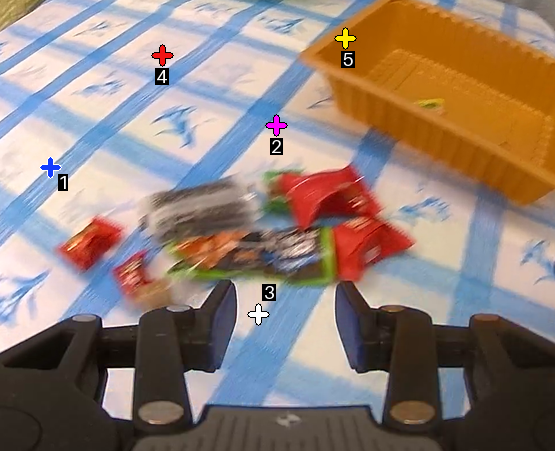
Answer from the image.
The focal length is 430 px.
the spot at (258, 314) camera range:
28.2cm
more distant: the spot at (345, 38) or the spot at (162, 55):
The spot at (162, 55)
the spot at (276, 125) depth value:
40.0cm
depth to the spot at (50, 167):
35.5cm
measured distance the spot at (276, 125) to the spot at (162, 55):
18.8cm
